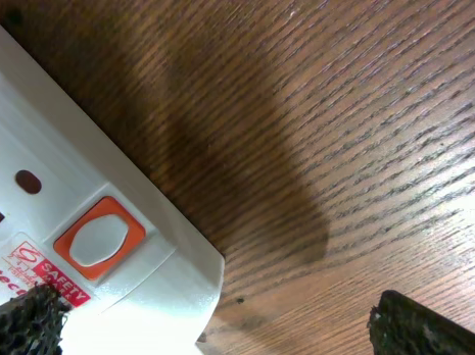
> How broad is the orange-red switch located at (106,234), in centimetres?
The orange-red switch located at (106,234): about 2.2 centimetres.
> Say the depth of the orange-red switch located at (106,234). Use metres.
The orange-red switch located at (106,234) sits about 0.090 metres away.
